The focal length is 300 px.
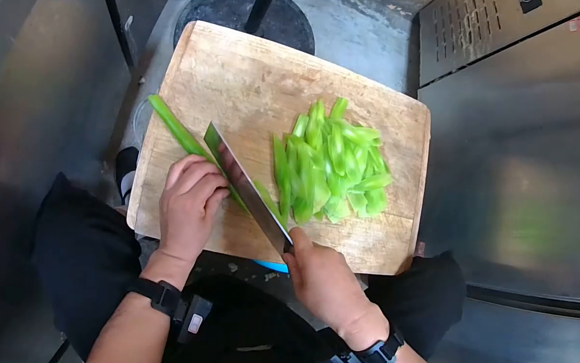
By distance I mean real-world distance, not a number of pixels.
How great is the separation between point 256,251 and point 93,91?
35.0 cm

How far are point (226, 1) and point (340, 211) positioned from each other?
703 millimetres

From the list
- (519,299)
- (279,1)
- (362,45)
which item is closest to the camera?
(519,299)

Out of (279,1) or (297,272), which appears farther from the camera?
(279,1)

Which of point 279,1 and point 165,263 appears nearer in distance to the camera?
point 165,263

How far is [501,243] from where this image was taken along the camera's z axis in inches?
19.61

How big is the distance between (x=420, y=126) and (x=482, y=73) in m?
0.307

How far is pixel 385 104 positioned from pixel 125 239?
0.483 metres

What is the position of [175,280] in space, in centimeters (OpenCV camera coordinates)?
(-13.4, 11.8, 32.2)

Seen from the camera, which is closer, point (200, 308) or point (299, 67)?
point (200, 308)

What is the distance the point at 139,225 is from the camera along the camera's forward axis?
0.376 metres

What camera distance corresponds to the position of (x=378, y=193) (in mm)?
480

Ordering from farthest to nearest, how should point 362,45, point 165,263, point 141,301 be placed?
point 362,45 > point 165,263 > point 141,301

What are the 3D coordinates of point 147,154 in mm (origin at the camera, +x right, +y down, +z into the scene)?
(-198, -35, 382)

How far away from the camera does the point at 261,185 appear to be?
440 millimetres

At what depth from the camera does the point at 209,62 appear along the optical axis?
417 millimetres

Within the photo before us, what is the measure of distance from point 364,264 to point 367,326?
0.214 m

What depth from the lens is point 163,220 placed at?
1.137 ft

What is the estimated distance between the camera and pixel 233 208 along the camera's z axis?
419mm

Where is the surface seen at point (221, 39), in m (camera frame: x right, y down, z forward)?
(-0.108, -0.221, 0.424)

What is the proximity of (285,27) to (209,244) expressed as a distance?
2.256 feet

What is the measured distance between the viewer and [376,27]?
3.340 ft

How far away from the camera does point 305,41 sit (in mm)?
848
